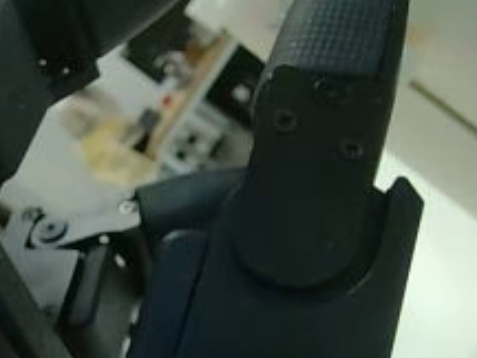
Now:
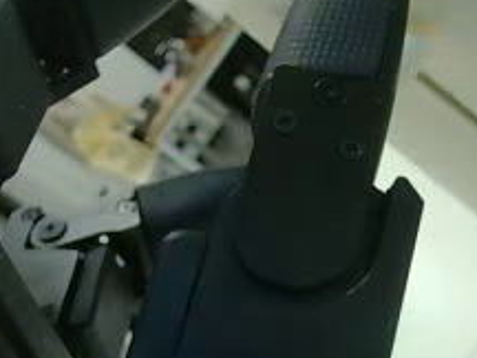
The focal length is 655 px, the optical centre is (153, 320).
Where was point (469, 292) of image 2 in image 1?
[469, 294]
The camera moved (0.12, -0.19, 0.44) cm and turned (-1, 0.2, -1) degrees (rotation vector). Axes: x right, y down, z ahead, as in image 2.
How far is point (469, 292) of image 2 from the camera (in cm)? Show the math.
Match in image 1: (469, 294)
Lens distortion: small
Without the rotation = (469, 294) rotated by (1, -0.2, 1) degrees = (467, 288)
Disparity in y = 288 − 292 = -4 px, too small to triangulate
Depth ≈ 28.8 cm
